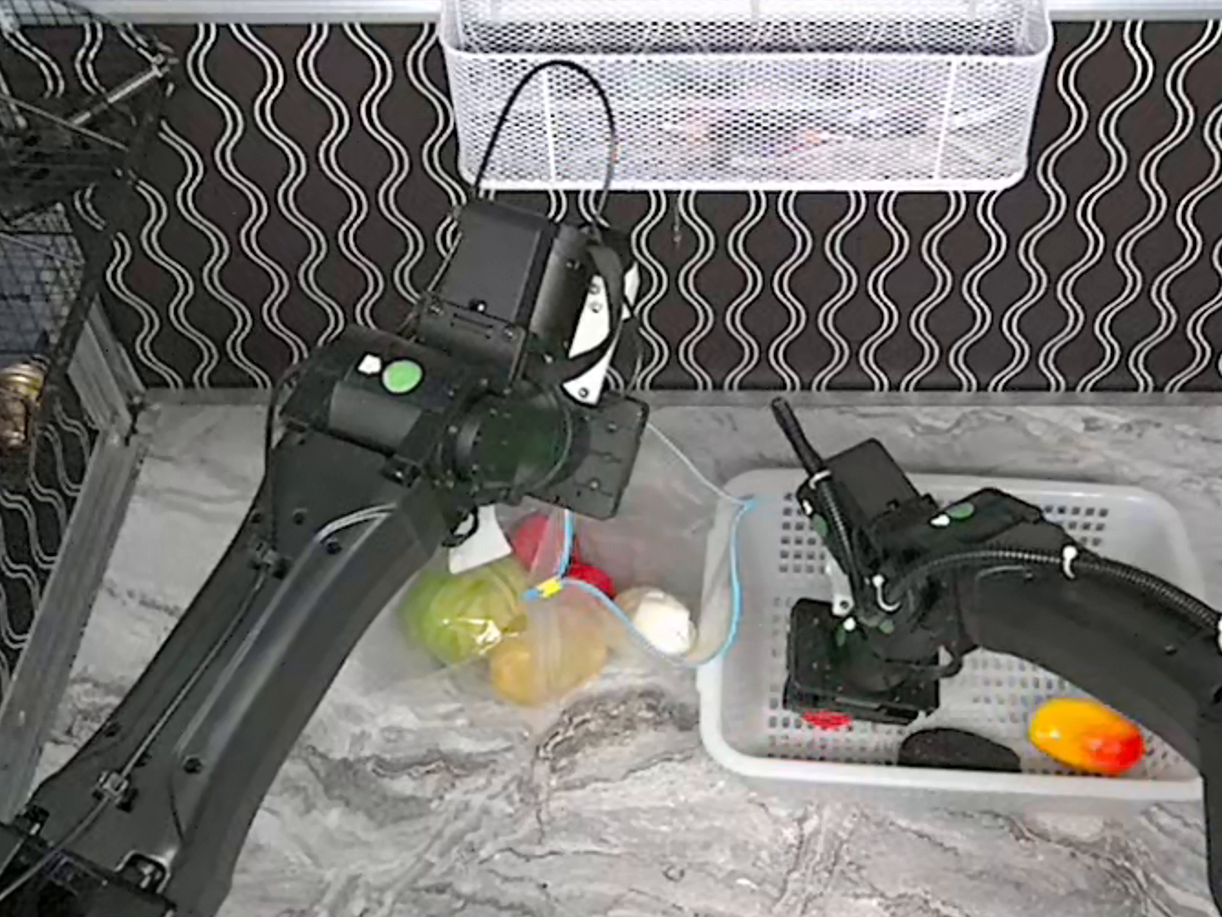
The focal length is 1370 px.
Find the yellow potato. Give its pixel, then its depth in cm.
(558, 630), 78.6 cm
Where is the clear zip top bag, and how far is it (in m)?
(595, 592), 0.816 m
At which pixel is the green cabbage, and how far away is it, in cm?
(449, 617), 99.6 cm
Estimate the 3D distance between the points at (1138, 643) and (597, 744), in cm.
49.0
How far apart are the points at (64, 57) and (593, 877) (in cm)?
71.6
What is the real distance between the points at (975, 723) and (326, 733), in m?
0.481
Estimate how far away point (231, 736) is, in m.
0.479
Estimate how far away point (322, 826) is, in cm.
96.7
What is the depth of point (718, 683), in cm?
92.5
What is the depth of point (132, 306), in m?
1.200
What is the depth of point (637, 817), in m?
0.975
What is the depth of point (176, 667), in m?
0.484
